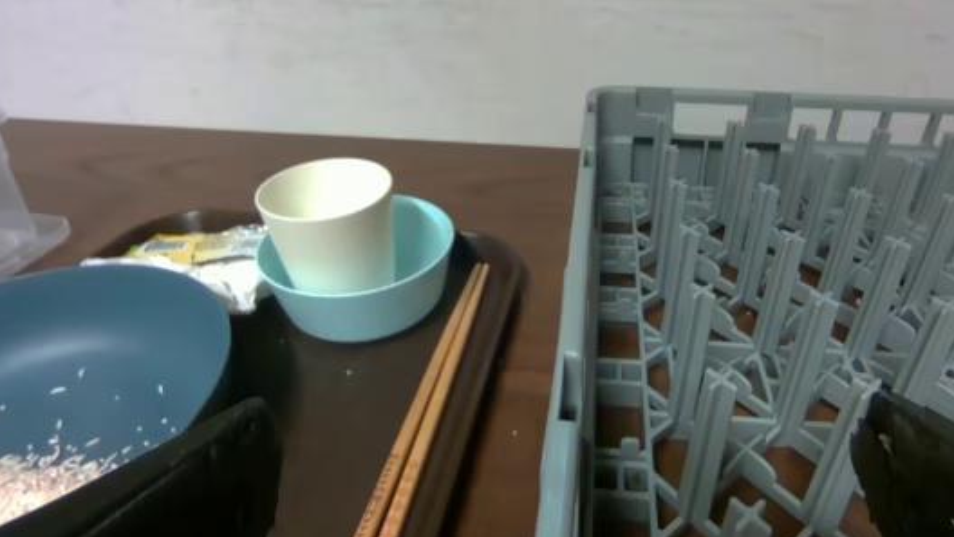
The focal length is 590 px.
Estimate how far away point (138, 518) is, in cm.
6.5
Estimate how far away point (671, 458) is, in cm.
28.0
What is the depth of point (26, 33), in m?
0.612
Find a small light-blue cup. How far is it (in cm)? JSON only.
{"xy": [376, 313], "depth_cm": 33.8}
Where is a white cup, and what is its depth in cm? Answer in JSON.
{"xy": [324, 199], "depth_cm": 36.0}
